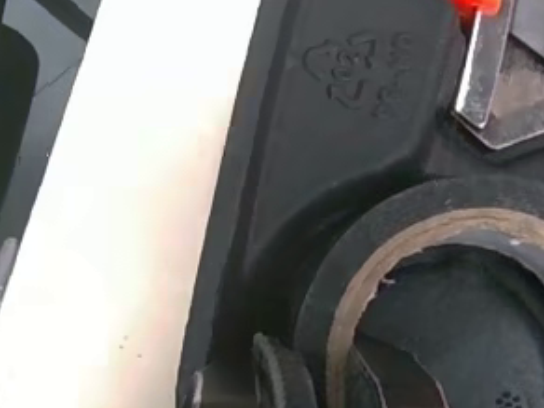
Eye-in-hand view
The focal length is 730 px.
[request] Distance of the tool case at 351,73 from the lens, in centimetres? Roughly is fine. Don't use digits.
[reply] eleven centimetres
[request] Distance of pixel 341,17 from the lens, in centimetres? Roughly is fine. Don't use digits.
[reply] eleven centimetres
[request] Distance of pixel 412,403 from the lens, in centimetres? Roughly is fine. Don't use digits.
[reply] eight centimetres
